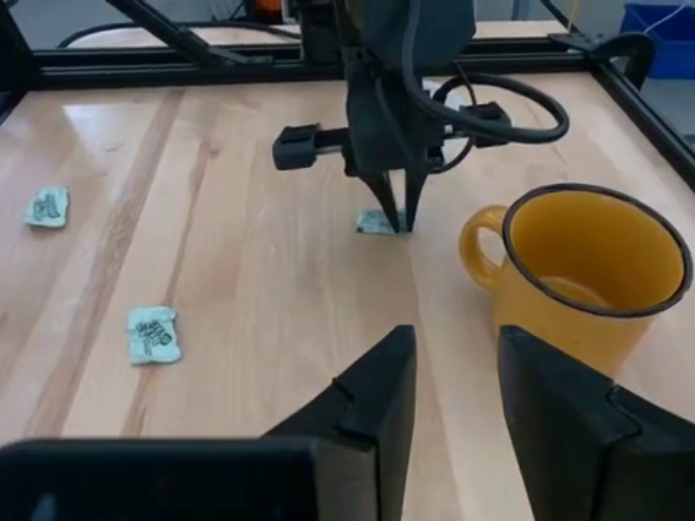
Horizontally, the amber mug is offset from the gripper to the right.
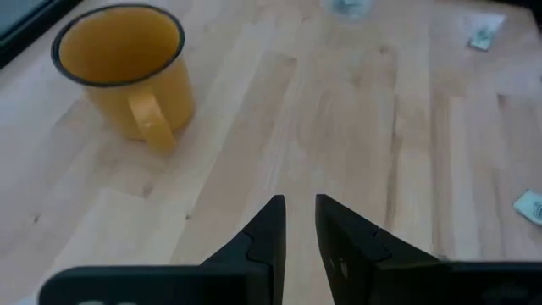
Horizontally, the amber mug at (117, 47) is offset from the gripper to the left.
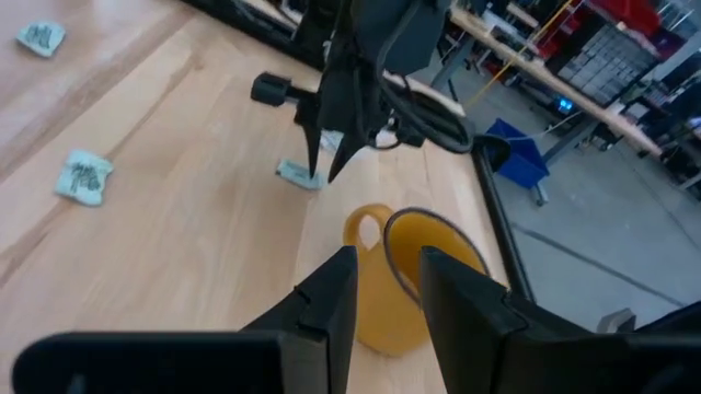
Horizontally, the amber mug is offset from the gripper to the right.
